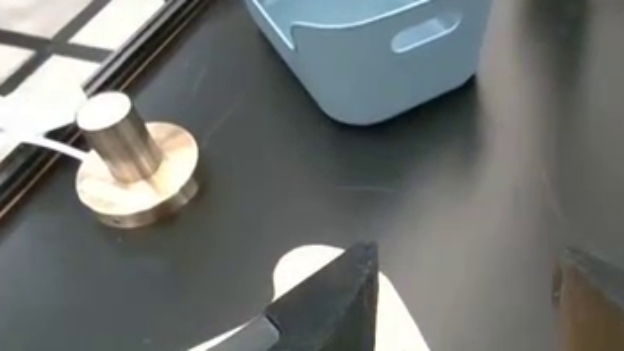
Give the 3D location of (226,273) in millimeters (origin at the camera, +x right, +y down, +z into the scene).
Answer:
(-62, 73, 453)

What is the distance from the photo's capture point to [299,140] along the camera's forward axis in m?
0.537

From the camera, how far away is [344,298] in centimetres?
8.0

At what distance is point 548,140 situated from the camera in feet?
1.602

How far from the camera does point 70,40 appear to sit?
2.472m

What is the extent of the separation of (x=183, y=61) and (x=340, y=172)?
0.242 metres

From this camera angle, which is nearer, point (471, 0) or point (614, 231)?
point (614, 231)

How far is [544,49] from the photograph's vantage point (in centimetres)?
57.3

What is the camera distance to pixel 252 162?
0.528m

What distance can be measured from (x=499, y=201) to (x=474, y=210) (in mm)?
23

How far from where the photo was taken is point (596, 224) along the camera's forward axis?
0.423 meters

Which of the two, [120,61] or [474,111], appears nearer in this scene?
[474,111]

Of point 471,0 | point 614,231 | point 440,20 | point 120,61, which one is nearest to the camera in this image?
point 614,231

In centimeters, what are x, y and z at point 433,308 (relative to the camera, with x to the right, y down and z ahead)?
(8.6, 9.4, 40.1)

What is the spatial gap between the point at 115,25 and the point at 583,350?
8.635 ft

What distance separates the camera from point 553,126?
19.64 inches

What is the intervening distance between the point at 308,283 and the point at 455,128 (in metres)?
0.454

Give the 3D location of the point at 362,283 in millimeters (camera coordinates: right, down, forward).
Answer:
(8, 16, 86)

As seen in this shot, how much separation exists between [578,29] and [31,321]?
0.569 metres

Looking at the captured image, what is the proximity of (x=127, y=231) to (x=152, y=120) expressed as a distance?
0.132 m

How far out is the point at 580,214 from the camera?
1.416 ft

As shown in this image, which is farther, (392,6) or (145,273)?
(392,6)

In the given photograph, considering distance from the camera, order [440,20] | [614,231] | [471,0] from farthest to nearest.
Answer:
[440,20] > [471,0] > [614,231]
